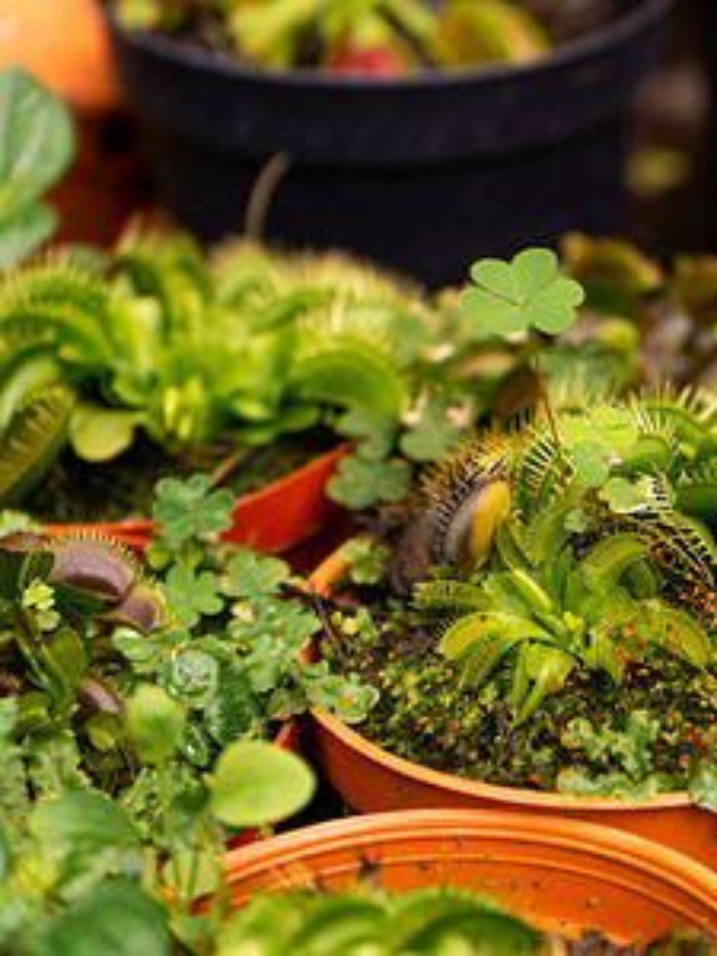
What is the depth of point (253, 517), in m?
0.605
